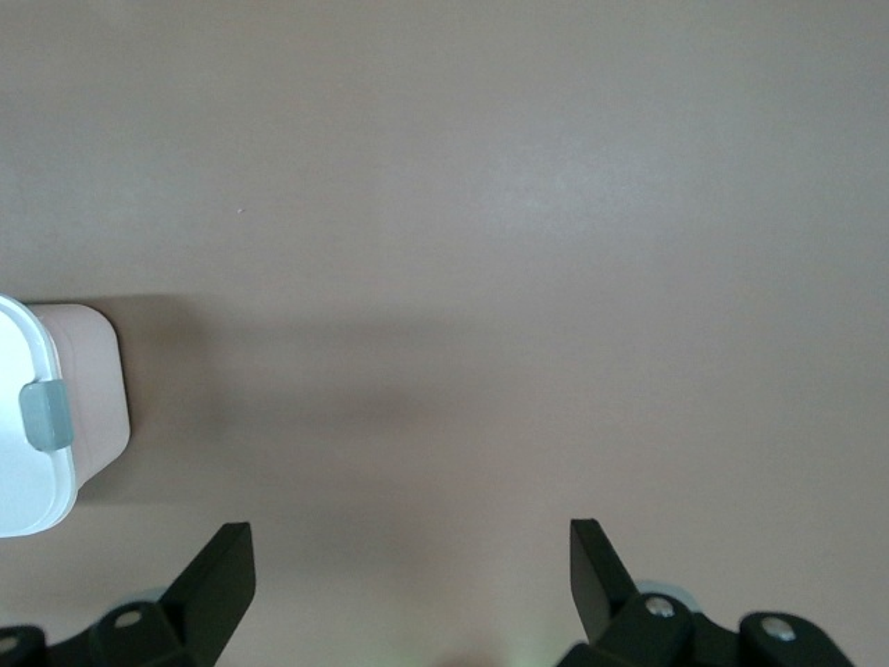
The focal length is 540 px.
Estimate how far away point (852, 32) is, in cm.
54.2
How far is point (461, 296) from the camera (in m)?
0.609
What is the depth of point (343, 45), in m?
0.568
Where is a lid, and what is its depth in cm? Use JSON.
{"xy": [38, 485], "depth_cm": 50.1}
